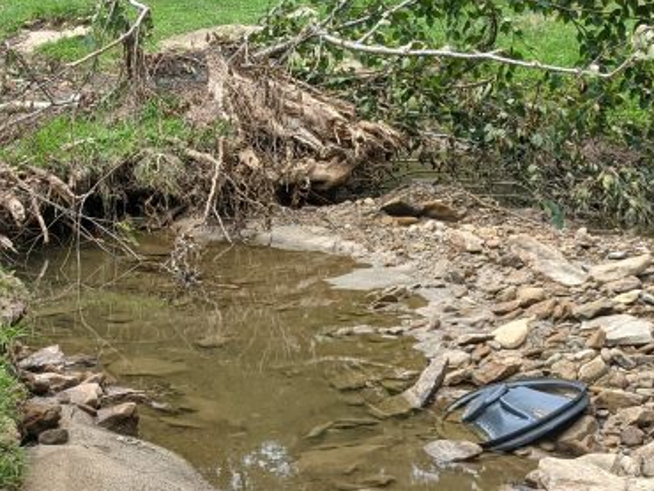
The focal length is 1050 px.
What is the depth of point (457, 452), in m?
4.84
